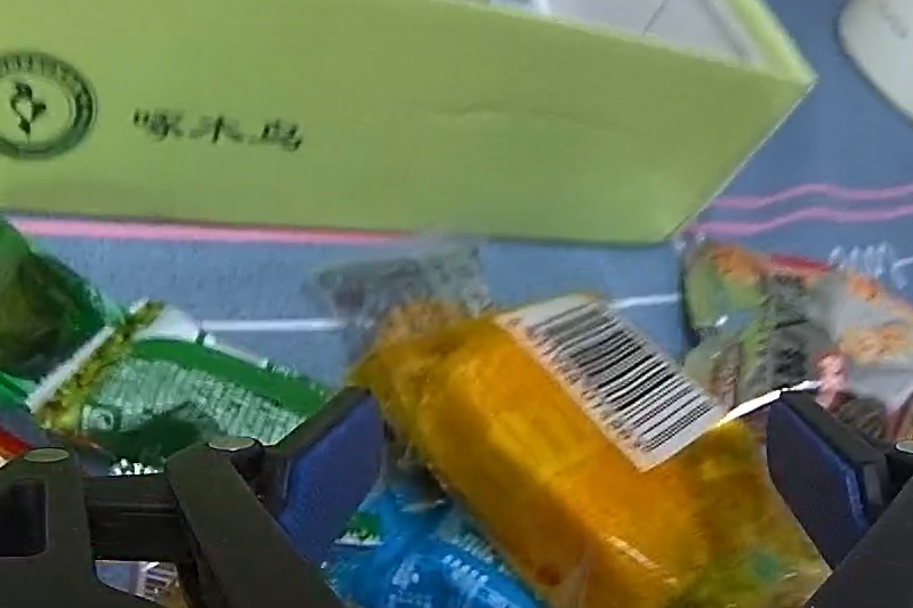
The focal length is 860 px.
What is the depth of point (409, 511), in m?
0.192
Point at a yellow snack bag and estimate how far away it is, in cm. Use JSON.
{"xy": [637, 511], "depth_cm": 15.9}
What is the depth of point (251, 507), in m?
0.081
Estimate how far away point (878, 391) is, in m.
0.254
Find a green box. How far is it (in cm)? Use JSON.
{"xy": [9, 63], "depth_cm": 16.2}
